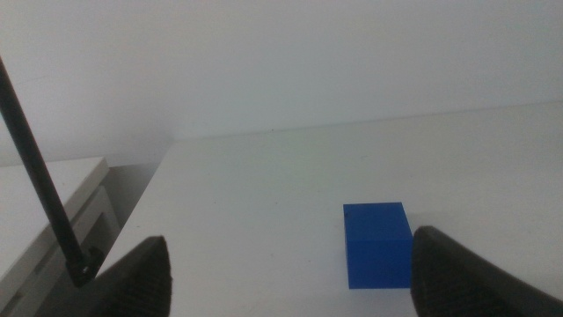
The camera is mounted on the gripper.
- how far forward along the gripper's pointing direction is the thin black rod @ x=39, y=176 relative to the finger tips
Give it in cm. Format: JSON
- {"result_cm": 28.9}
- How much left-right adjustment before the fingers are lined up with the thin black rod @ x=39, y=176? Give it in cm. Format: JSON Positive means left.
- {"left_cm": 25.9}
